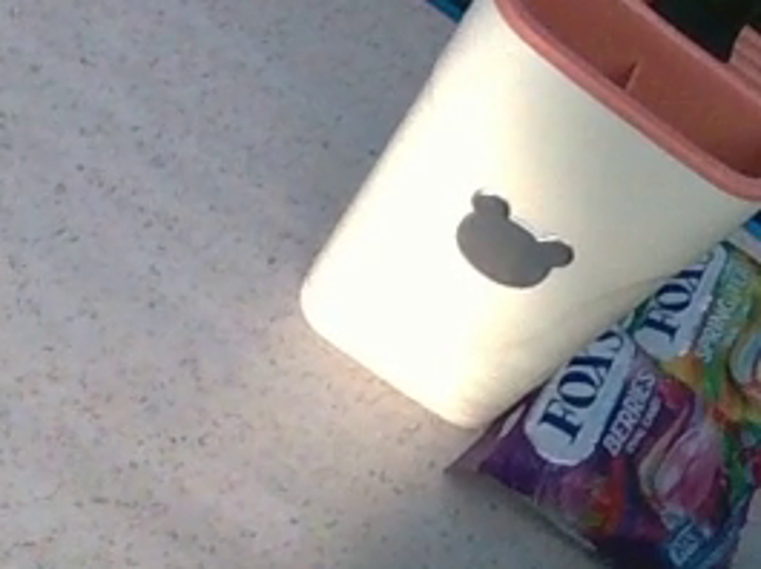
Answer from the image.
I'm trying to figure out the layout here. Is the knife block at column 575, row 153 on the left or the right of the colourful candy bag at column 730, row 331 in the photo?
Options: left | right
left

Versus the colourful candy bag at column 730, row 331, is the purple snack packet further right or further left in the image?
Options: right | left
left

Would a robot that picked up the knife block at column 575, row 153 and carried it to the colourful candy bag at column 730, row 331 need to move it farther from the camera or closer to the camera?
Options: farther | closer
farther

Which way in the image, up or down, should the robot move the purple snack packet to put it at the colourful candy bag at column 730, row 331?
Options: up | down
up

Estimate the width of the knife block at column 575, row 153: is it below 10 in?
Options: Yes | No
Yes

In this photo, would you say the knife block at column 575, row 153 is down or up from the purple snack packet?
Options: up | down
up

